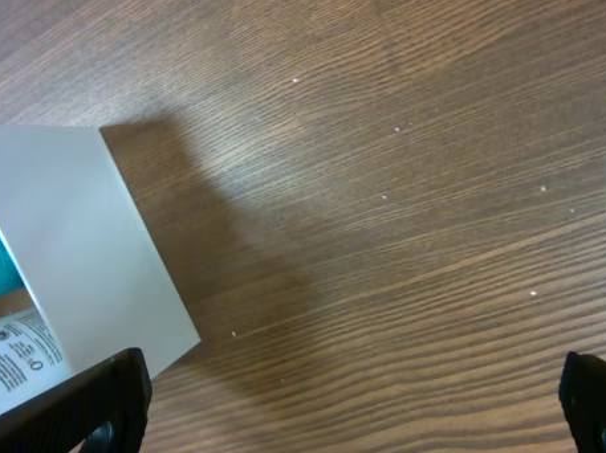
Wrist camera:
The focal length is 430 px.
1. How far is it from the fingertips to the Pantene tube?
Approx. 9.3 in
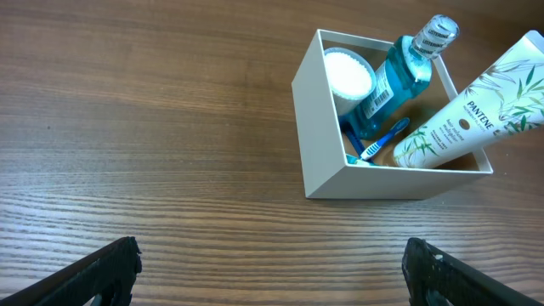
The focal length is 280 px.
2. How far is it from the fingertips to the toothbrush at (401, 124)?
Approx. 13.9 in
